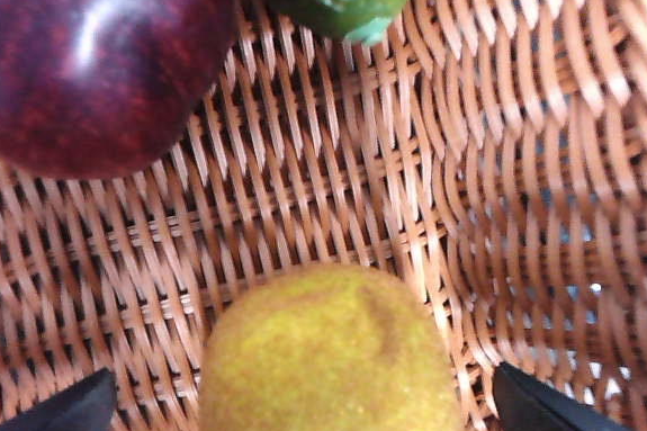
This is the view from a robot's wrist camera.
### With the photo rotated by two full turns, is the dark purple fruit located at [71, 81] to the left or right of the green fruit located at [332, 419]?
left

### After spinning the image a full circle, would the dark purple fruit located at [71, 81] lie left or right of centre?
left

